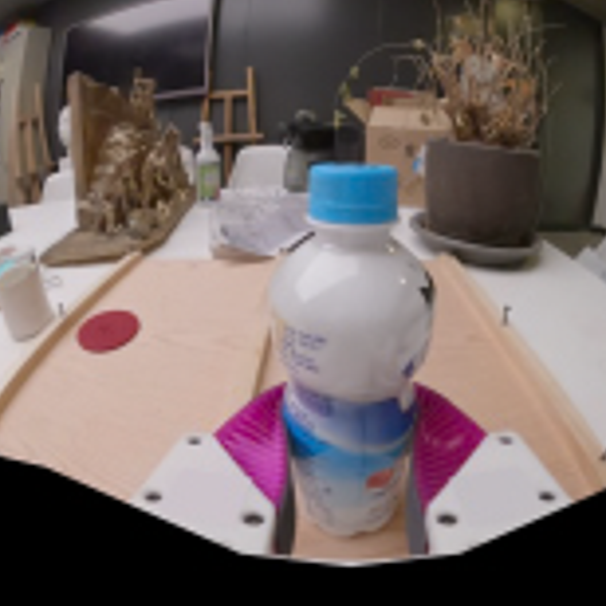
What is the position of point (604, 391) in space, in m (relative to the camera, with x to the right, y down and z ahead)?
(0.297, 0.107, 0.239)

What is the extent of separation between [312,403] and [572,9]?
4.295 metres

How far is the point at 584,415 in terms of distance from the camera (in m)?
0.223

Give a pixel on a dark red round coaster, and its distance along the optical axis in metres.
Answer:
(108, 328), 0.377 metres

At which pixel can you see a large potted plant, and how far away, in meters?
[485, 151], 0.439 meters

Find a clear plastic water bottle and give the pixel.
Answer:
(352, 348)

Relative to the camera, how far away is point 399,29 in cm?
188.4

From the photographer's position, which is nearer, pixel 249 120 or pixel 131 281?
pixel 131 281

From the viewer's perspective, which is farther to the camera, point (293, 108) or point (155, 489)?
point (293, 108)

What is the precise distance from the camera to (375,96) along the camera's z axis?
1.814 metres

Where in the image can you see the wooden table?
(147, 387)

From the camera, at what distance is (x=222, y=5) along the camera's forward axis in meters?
1.804

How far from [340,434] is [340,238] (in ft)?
0.208

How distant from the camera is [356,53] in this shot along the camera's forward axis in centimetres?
200.1

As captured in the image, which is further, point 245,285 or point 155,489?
point 245,285

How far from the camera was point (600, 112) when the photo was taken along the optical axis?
2.180 metres

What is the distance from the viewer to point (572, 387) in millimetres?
258

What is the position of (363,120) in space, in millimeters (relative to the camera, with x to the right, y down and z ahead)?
(158, -503, 844)

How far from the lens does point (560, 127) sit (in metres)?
2.342

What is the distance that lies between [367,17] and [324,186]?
2732 millimetres

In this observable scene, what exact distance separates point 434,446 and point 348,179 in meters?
0.085

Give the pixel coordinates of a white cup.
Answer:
(25, 293)
